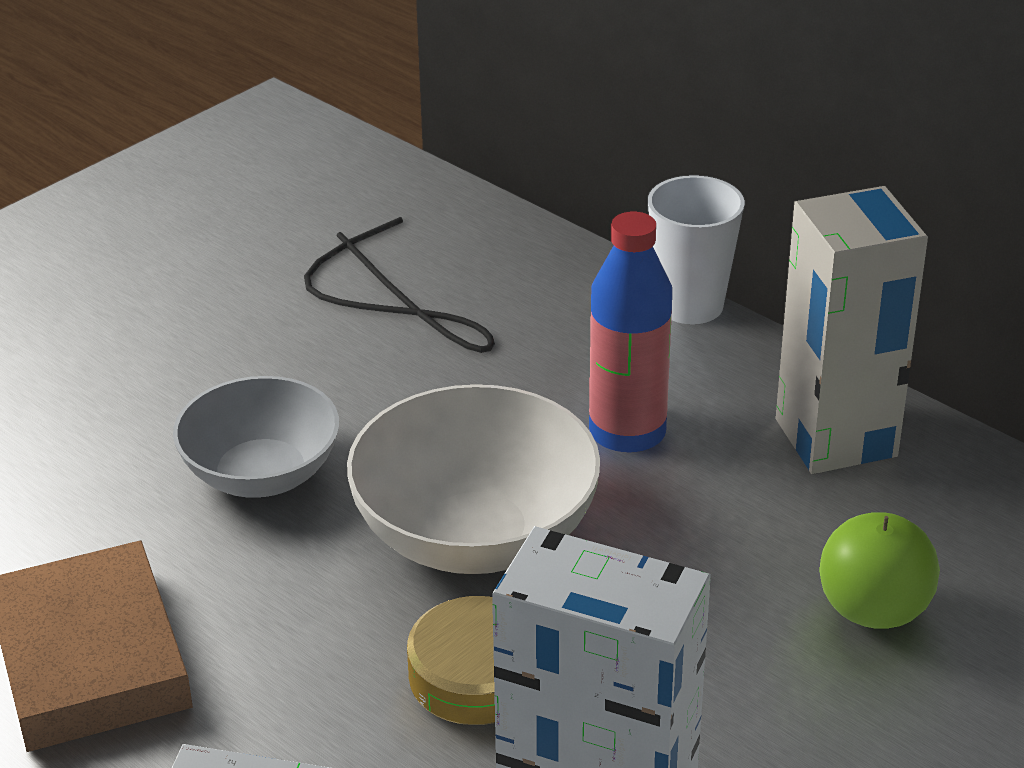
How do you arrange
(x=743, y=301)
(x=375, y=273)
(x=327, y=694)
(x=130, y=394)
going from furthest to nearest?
1. (x=743, y=301)
2. (x=375, y=273)
3. (x=130, y=394)
4. (x=327, y=694)

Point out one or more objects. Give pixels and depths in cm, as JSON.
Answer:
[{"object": "box", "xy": [89, 646], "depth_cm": 125.1}]

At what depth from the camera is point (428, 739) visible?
1.226 m

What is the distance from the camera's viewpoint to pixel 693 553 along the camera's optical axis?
1.356m

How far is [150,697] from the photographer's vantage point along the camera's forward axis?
1.230 metres

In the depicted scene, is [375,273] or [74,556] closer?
[74,556]

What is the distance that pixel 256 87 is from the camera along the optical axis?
6.127ft

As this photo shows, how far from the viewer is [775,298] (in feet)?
6.051

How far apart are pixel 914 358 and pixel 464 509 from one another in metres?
0.543

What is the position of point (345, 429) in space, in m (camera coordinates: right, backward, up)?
(-0.120, -1.465, -0.033)

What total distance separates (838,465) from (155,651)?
49.3 centimetres

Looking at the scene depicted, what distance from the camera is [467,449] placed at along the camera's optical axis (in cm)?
141.6

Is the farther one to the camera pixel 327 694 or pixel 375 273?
pixel 375 273

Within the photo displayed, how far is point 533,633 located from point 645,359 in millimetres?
347

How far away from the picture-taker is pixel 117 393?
1.502 m

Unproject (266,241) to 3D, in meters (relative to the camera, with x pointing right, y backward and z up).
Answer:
(-0.202, -1.662, 0.117)

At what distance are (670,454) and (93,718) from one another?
0.451m

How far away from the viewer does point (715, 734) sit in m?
1.227
